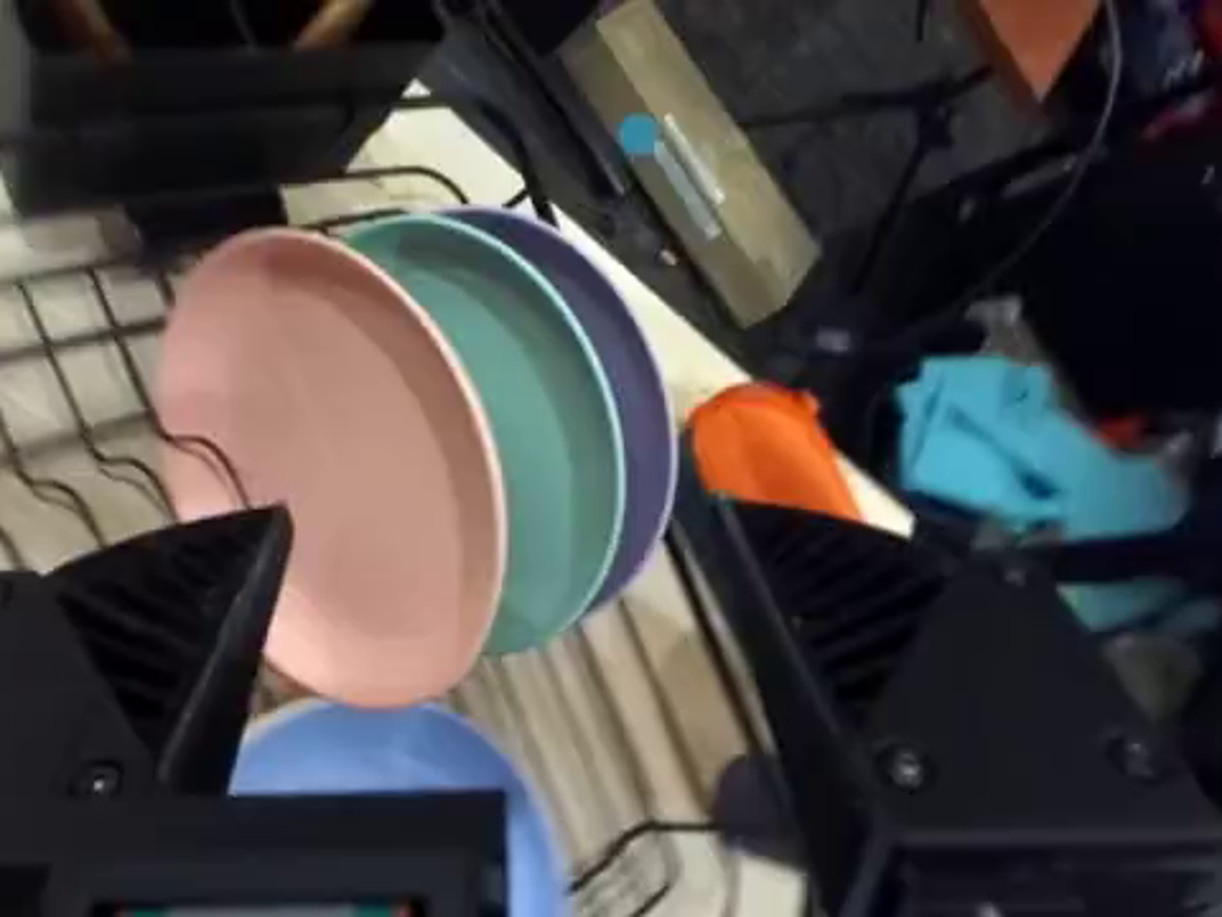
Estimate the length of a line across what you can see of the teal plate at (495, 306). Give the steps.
True size ~ 15.2 cm
Edge pixels: (446, 220), (580, 613)
Size in the image = sqrt((580 - 446)**2 + (613 - 220)**2) = 415 px
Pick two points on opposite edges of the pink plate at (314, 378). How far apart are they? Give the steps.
True size ~ 17.2 cm
Edge pixels: (242, 234), (444, 691)
Size in the image = sqrt((444 - 242)**2 + (691 - 234)**2) = 500 px
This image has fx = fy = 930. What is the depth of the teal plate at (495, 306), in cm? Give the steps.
Depth = focal length * true size / size in the image = 930 * 15.2 / 415 = 34.1 cm
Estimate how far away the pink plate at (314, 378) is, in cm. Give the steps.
Depth = focal length * true size / size in the image = 930 * 17.2 / 500 = 32.0 cm
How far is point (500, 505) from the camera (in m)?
0.290
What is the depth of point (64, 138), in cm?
30.8
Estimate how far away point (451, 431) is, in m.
0.309
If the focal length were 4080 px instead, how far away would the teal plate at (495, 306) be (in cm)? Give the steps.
Depth = focal length * true size / size in the image = 4080 * 15.2 / 415 = 149.4 cm
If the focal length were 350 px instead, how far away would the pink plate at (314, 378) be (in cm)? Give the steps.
Depth = focal length * true size / size in the image = 350 * 17.2 / 500 = 12.0 cm
